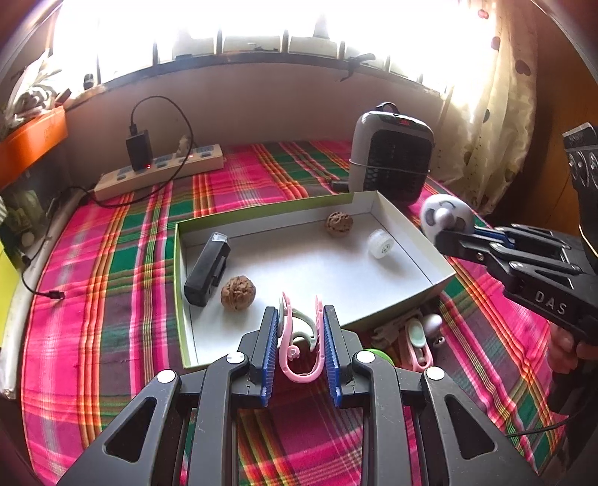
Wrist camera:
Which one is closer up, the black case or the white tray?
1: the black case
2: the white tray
1
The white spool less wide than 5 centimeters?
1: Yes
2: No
1
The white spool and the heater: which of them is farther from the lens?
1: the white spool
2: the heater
2
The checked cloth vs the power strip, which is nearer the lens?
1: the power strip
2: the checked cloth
2
